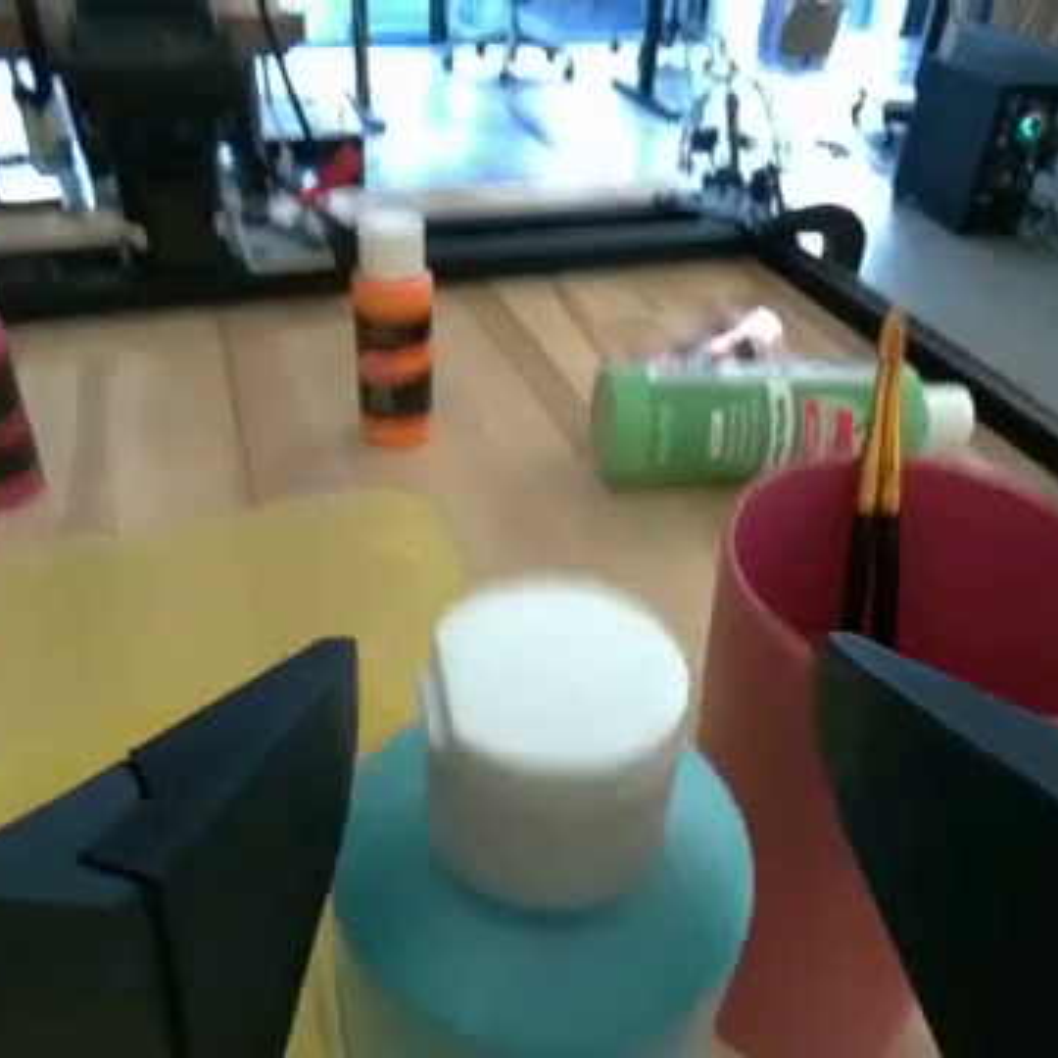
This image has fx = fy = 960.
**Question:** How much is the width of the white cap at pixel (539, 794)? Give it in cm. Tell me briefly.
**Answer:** Something like 2.5 cm.

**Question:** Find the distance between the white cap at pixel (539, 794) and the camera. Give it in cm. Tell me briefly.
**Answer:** Somewhere near 8.5 cm.

